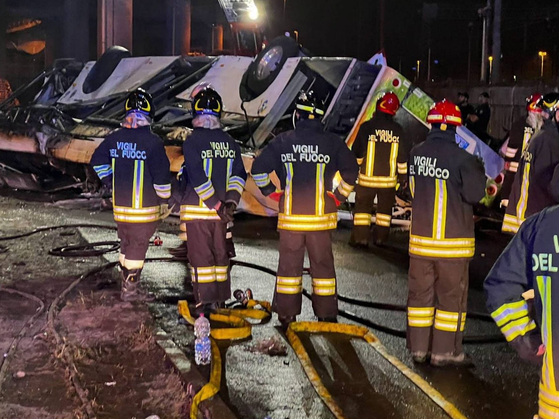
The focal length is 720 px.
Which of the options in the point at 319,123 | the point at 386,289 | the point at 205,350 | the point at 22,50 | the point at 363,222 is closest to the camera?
the point at 205,350

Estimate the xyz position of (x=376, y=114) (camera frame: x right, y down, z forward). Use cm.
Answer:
(112, -109, 830)

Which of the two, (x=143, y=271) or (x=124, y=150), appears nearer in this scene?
(x=124, y=150)

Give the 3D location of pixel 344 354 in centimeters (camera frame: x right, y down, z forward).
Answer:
(44, 97, 482)

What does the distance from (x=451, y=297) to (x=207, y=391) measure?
168 cm

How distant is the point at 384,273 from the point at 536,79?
1781cm

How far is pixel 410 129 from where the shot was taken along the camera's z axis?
9.97 metres

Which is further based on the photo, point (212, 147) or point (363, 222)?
point (363, 222)

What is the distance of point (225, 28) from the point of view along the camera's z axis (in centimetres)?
3827

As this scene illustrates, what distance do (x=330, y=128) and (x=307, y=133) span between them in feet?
14.6

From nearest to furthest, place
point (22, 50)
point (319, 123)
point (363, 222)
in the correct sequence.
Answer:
point (319, 123) < point (363, 222) < point (22, 50)

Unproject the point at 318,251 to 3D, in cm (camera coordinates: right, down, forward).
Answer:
(29, 31, 528)

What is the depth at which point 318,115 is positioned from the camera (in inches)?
210

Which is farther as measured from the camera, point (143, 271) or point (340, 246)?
point (340, 246)

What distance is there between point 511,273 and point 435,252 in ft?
6.93

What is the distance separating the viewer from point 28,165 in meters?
13.0

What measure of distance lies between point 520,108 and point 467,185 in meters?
17.3

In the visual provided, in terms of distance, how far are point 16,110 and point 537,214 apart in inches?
450

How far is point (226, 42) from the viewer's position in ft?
127

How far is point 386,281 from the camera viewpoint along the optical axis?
697cm

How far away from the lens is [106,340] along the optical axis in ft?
16.3

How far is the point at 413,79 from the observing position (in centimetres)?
4688

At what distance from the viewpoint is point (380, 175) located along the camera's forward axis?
26.7ft
